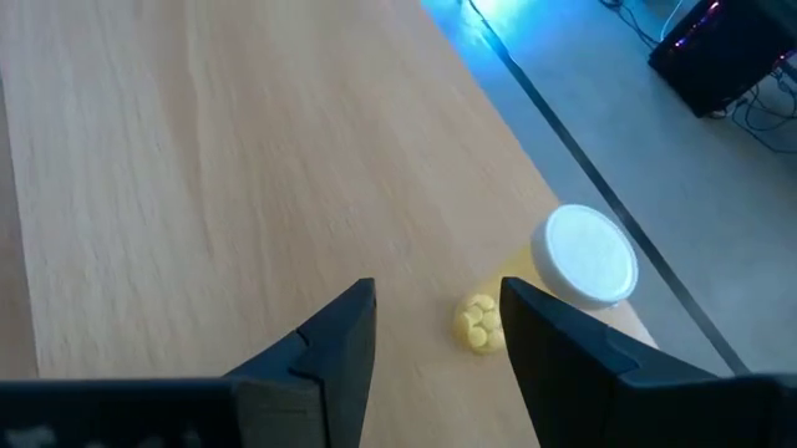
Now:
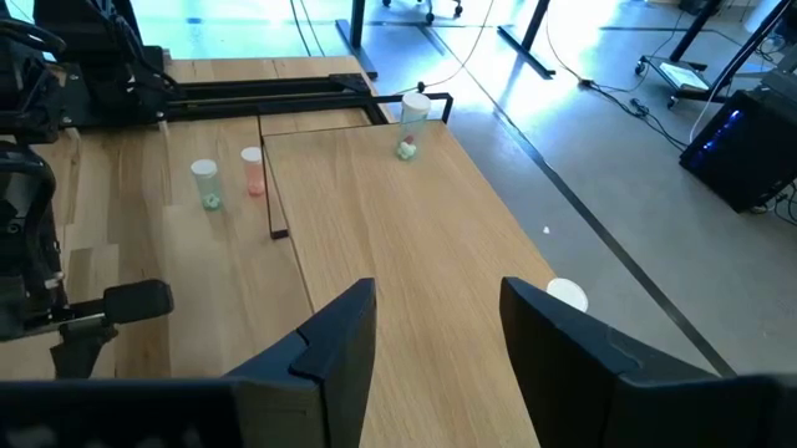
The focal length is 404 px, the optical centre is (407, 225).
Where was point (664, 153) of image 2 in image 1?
[634, 51]
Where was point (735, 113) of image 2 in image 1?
[714, 6]
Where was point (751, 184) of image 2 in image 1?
[716, 87]
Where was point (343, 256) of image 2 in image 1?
[128, 161]
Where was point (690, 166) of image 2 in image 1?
[659, 65]
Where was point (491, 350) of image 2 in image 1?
[434, 348]
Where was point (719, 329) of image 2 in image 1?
[667, 235]
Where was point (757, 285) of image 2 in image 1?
[707, 192]
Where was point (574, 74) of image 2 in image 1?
out of view
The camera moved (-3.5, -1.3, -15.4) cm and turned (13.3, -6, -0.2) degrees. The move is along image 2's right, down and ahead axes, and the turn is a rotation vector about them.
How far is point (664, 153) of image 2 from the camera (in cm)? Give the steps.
Same point in image 1: (634, 51)
Lens distortion: small
Without the rotation = (634, 51) rotated by (-13.3, 6, 0.2) degrees = (675, 147)
Shift in x = 675 − 664 = 11 px
Pixels from centre = 675 − 407 = 268 px
Depth = (focal length × move right − pixels from centre × move ahead) / shift = (404 × (-3.5) − 268 × (-15.4)) / 11 = (-1414 − (-4127.2)) / 11 = 2713.2 / 11 = 246.7 cm
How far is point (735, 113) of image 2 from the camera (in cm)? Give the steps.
Same point in image 1: (714, 6)
Lens distortion: small
Without the rotation = (714, 6) rotated by (-13.3, 6, 0.2) degrees = (753, 104)
Shift in x = 753 − 735 = 18 px
Pixels from centre = 753 − 407 = 346 px
Depth = (focal length × move right − pixels from centre × move ahead) / shift = (404 × (-3.5) − 346 × (-15.4)) / 18 = (-1414 − (-5328.4)) / 18 = 3914.4 / 18 = 217.5 cm
